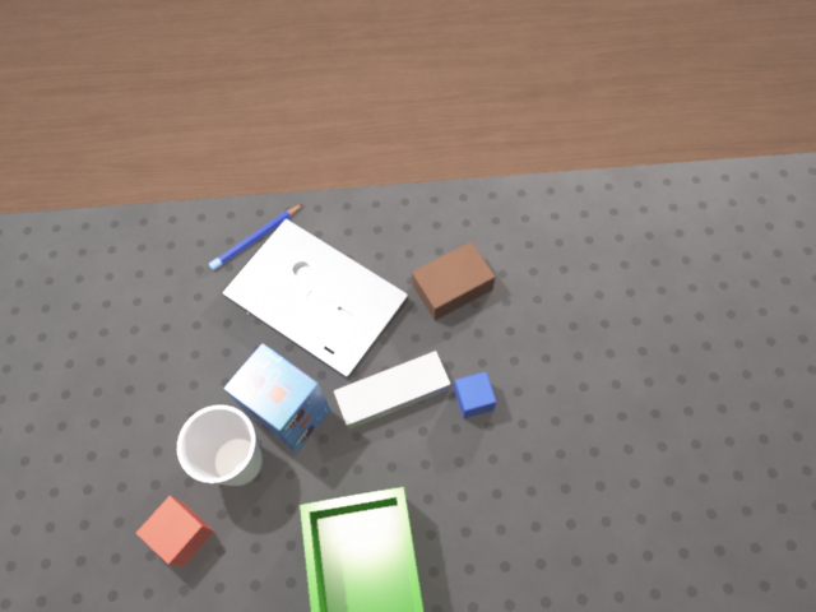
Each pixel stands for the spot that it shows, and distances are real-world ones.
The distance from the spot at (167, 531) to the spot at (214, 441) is 97 millimeters.
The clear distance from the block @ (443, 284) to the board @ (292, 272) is 13 millimeters.
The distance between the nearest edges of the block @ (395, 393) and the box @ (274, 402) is 10 millimeters.
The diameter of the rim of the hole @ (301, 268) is 20 millimeters.
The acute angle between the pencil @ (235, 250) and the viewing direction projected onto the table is 55 deg.
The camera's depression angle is 67 deg.
